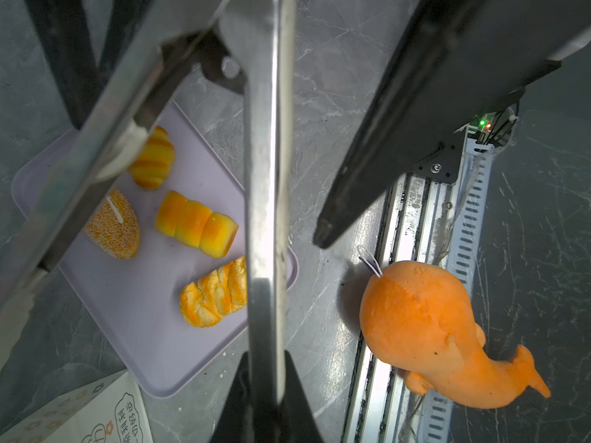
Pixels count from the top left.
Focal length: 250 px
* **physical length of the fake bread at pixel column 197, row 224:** 0.095 m
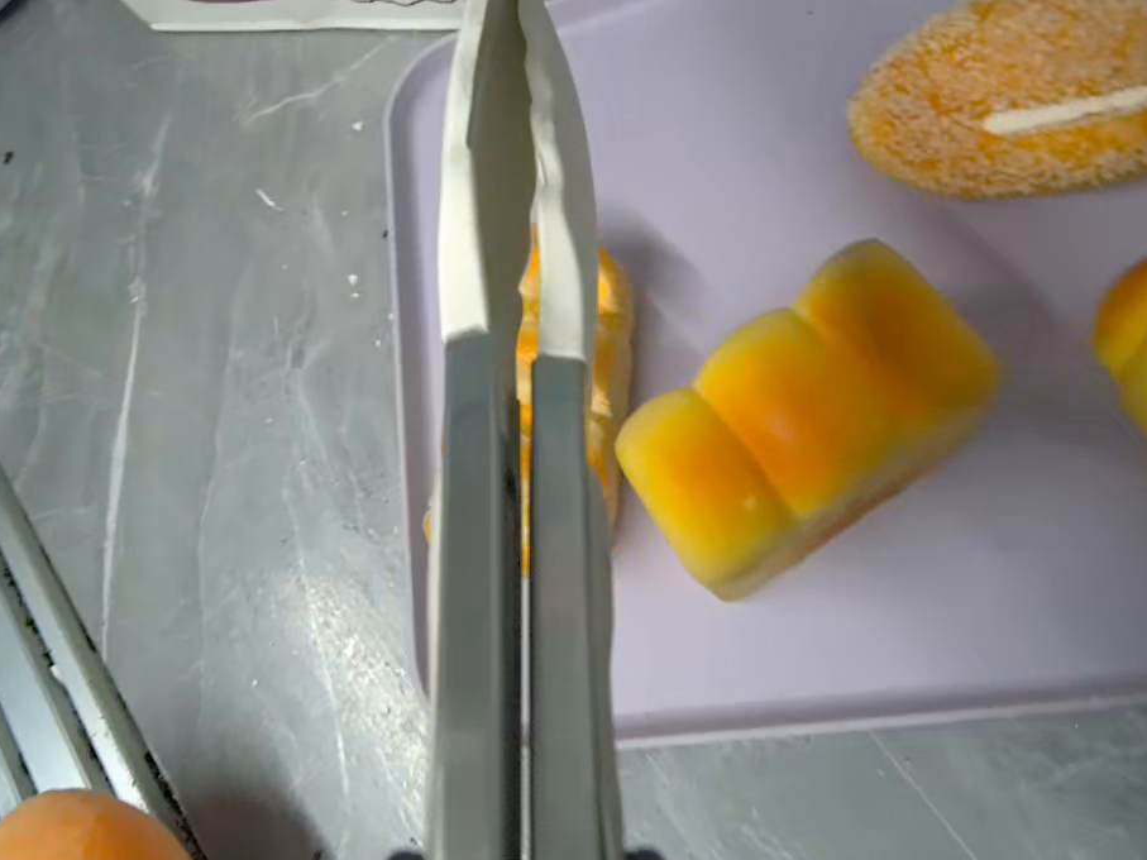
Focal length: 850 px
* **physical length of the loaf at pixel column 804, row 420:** 0.089 m
